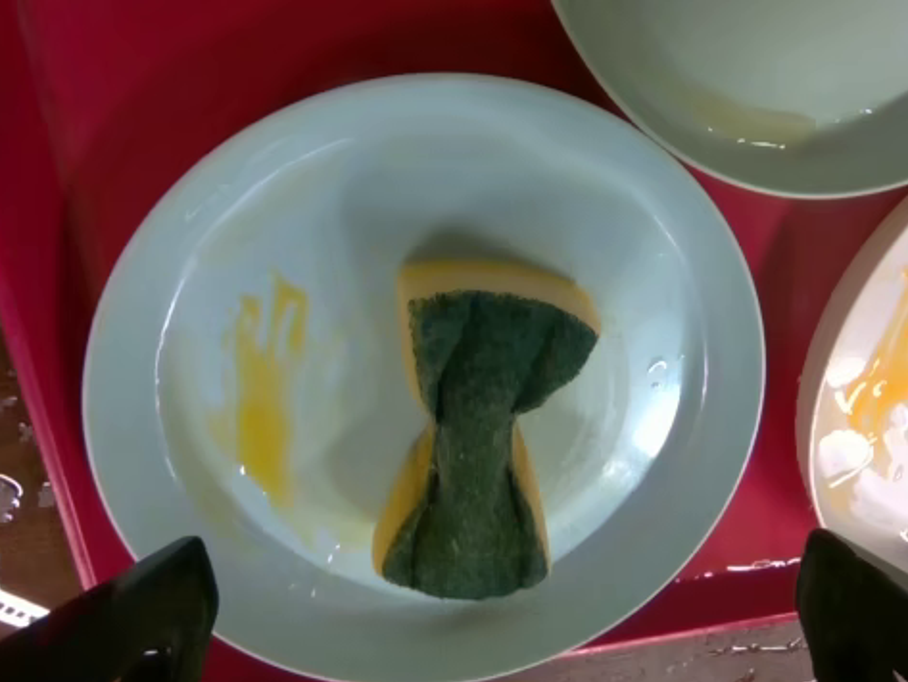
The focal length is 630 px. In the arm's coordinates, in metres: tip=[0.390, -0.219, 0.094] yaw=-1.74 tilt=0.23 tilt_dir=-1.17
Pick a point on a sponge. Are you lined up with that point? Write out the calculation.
Sponge: at (498, 319)
Where the gripper would land: (456, 395)
Error right in the image ~ 0.011 m
Error up in the image ~ 0.019 m
Image right, in the arm's axes = (cos(yaw), sin(yaw)) = (cos(-1.74), sin(-1.74)) = (-0.168, -0.986)
Image up, in the arm's axes = (-sin(yaw), cos(yaw)) = (0.986, -0.168)
Move = error right * image right + error up * image up = 0.011 * (-0.168, -0.986) + 0.019 * (0.986, -0.168) = (0.017, -0.014) m
Target = tip + move = (0.390, -0.219) + (0.017, -0.014) = (0.407, -0.233) m
Distance to move = sqrt(0.017**2 + (-0.014)**2) = 0.022 m
Lined up (within 0.02 m)? 0.022 >= 0.02, so no
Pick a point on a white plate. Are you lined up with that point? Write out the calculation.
White plate: at (442, 164)
Where the gripper would land: (456, 395)
Error right in the image ~ 0.000 m
Error up in the image ~ 0.055 m
Image right, in the arm's axes = (cos(yaw), sin(yaw)) = (cos(-1.74), sin(-1.74)) = (-0.168, -0.986)
Image up, in the arm's axes = (-sin(yaw), cos(yaw)) = (0.986, -0.168)
Move = error right * image right + error up * image up = 0.000 * (-0.168, -0.986) + 0.055 * (0.986, -0.168) = (0.054, -0.009) m
Target = tip + move = (0.390, -0.219) + (0.054, -0.009) = (0.444, -0.228) m
Distance to move = sqrt(0.054**2 + (-0.009)**2) = 0.055 m
Lined up (within 0.02 m)? 0.055 >= 0.02, so no
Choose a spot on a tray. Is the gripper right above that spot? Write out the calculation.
Tray: at (89, 93)
Where the gripper would land: (456, 395)
Error right in the image ~ -0.083 m
Error up in the image ~ 0.071 m
Image right, in the arm's axes = (cos(yaw), sin(yaw)) = (cos(-1.74), sin(-1.74)) = (-0.168, -0.986)
Image up, in the arm's axes = (-sin(yaw), cos(yaw)) = (0.986, -0.168)
Move = error right * image right + error up * image up = -0.083 * (-0.168, -0.986) + 0.071 * (0.986, -0.168) = (0.084, 0.070) m
Target = tip + move = (0.390, -0.219) + (0.084, 0.070) = (0.474, -0.149) m
Distance to move = sqrt(0.084**2 + 0.070**2) = 0.109 m
Lined up (within 0.02 m)? 0.109 >= 0.02, so no
